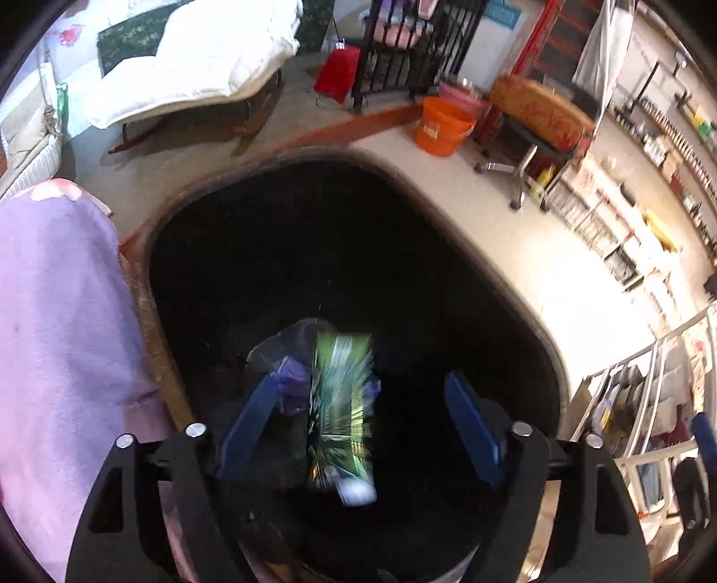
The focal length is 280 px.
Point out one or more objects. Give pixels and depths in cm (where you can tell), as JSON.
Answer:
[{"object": "green printed packet", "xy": [343, 404]}, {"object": "purple cloth", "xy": [58, 323]}, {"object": "dark brown trash bin", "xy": [153, 310], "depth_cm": 11.5}]

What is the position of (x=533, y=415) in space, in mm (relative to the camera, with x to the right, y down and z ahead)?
(120, 79, 151)

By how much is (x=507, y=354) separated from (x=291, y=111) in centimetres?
130.7

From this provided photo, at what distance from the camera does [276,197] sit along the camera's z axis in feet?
0.677

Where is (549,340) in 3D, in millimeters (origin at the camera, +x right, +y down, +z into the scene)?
(127, 26, 153)

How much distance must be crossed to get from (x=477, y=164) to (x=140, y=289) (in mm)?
1538

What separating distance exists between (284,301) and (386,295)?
0.142 metres

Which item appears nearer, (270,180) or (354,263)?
(270,180)

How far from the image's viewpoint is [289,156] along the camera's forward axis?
18.9 cm

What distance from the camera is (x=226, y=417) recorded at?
0.076m

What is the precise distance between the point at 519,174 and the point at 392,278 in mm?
1415

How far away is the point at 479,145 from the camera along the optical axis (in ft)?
4.727

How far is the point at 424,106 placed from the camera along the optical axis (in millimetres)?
1069

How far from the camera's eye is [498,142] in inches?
52.56

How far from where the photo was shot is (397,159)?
1.166 m

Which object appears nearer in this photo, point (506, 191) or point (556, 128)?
point (556, 128)

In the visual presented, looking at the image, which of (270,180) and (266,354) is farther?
(266,354)

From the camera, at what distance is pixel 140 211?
0.642 m
